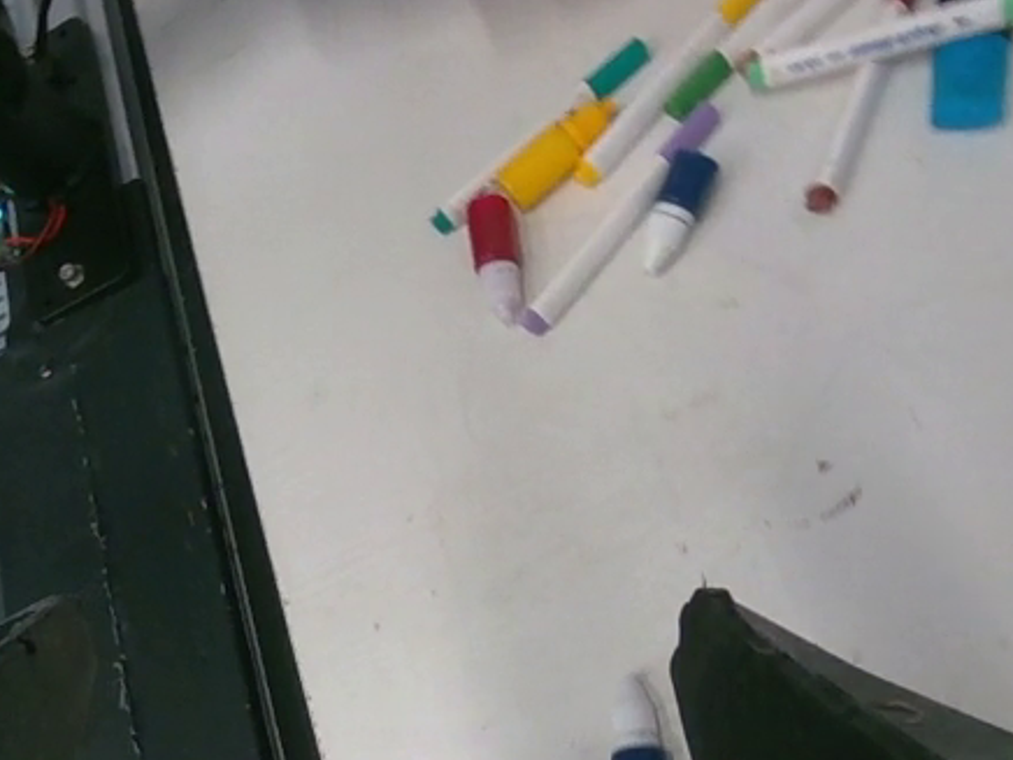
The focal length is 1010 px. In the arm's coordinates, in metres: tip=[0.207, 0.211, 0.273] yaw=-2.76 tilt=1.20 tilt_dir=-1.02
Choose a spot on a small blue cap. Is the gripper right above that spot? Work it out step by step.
Small blue cap: pixel (642, 751)
Spot straight below the gripper: (651, 721)
Error right in the image ≈ -0.004 m
Error up in the image ≈ -0.012 m
Image right, in the arm's axes = (cos(yaw), sin(yaw)) = (cos(-2.76), sin(-2.76)) = (-0.928, -0.372)
Image up, in the arm's axes = (-sin(yaw), cos(yaw)) = (0.372, -0.928)
Move = error right * image right + error up * image up = -0.004 * (-0.928, -0.372) + (-0.012) * (0.372, -0.928) = (-0.001, 0.013) m
Target = tip + move = (0.207, 0.211) + (-0.001, 0.013) = (0.206, 0.224) m
Length of the move = sqrt((-0.001)^2 + 0.013^2) = 0.013 m
Lined up (within 0.02 m)? 0.013 < 0.02, so yes
